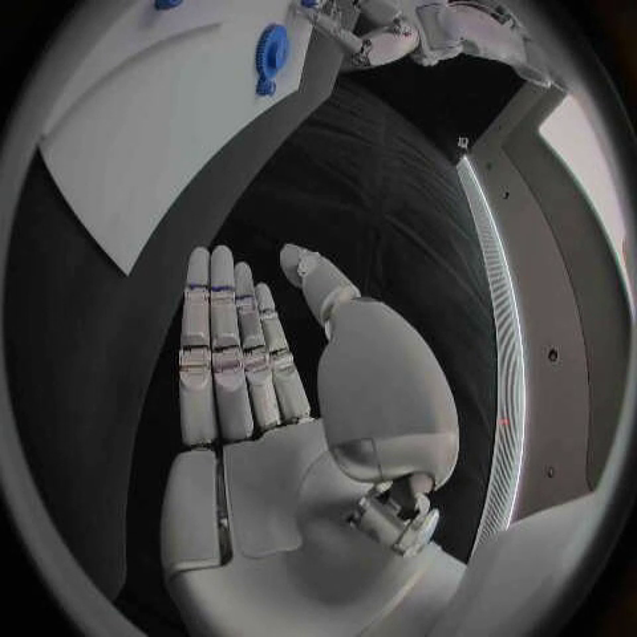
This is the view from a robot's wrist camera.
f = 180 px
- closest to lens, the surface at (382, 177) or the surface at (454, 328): The surface at (454, 328)
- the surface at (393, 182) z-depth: 106.9 centimeters
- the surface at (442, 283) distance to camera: 93.4 centimeters
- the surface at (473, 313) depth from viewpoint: 96.3 centimeters
